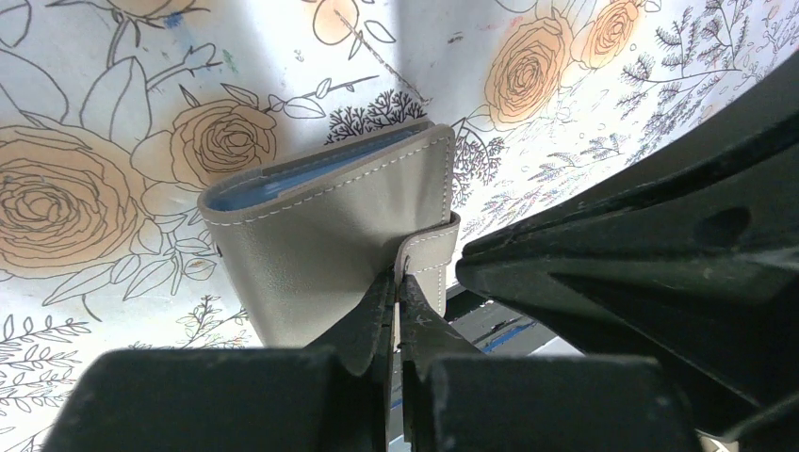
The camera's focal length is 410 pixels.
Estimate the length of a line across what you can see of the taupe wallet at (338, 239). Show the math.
Actual size ≈ 7.8 cm
Edge pixels: (224, 266), (453, 212)
Apparent size = √((453 - 224)² + (266 - 212)²) = 235 px
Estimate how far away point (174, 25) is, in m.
0.08
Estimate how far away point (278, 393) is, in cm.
3.2
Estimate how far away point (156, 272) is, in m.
0.12
